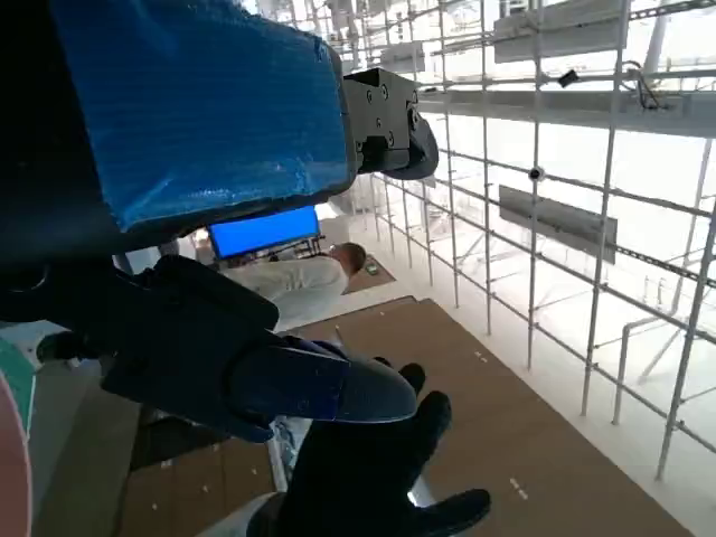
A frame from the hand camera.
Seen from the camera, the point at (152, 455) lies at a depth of 97 inches.
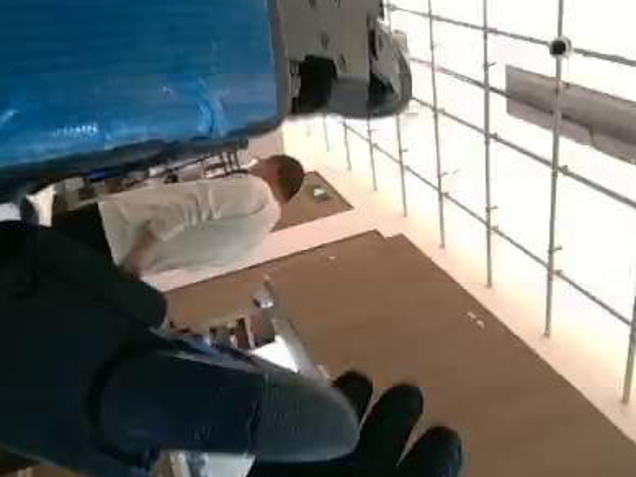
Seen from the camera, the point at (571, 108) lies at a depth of 107 inches.
